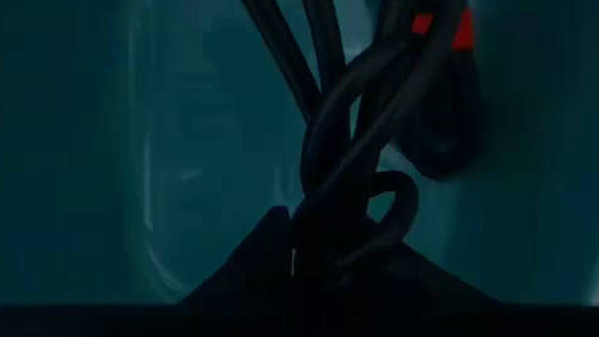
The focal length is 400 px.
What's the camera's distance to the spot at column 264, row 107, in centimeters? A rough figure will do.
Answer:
Roughly 18 cm
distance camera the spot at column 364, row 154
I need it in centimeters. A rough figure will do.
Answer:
Roughly 9 cm
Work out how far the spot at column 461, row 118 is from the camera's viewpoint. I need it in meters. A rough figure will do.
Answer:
Roughly 0.17 m
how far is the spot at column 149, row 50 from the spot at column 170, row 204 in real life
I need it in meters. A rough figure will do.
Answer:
Roughly 0.07 m
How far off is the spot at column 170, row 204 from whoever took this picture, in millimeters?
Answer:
Roughly 189 mm
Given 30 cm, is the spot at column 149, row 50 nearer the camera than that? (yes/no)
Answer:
Yes
